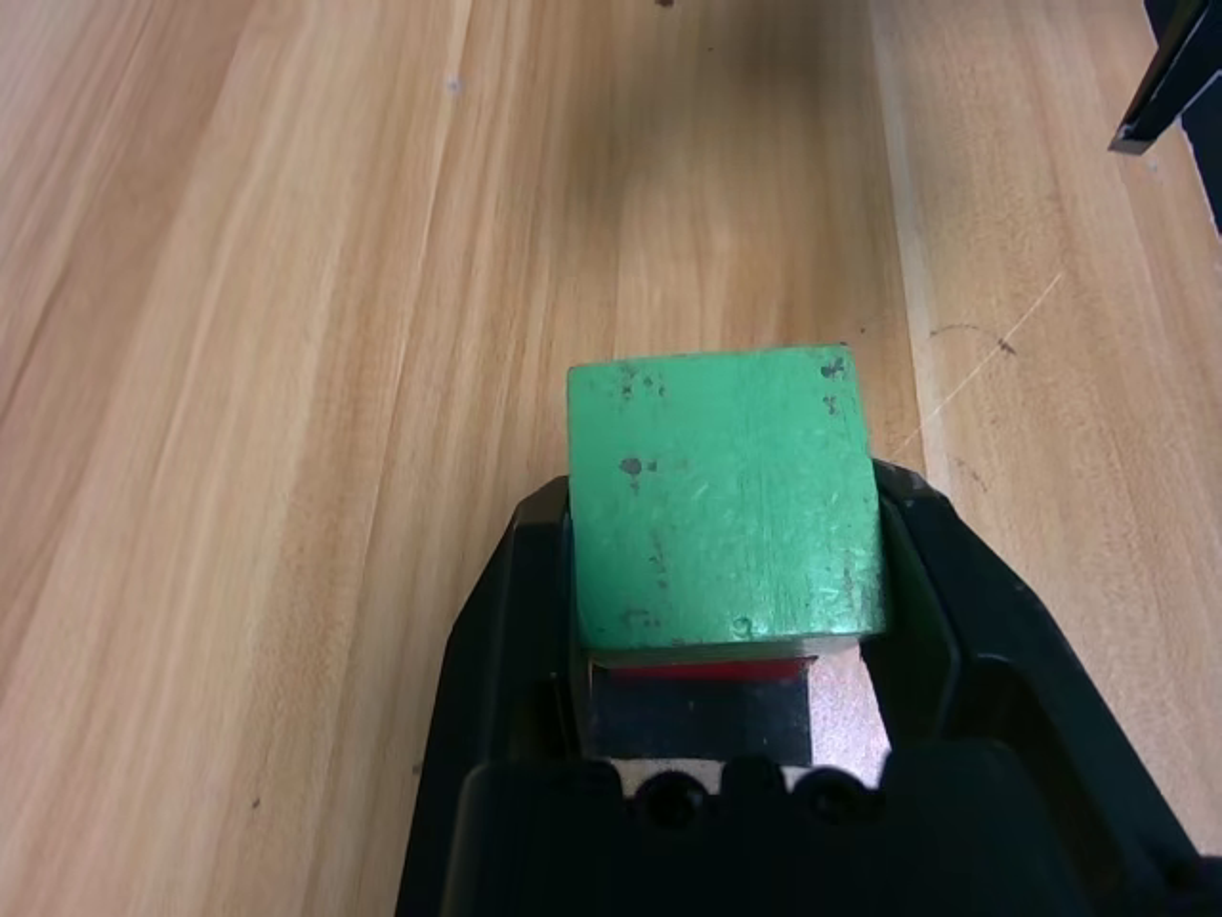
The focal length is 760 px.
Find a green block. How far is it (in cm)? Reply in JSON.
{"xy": [728, 535], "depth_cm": 10.1}
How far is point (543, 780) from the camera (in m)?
0.064
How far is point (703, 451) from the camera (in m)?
0.105
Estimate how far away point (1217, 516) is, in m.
0.184
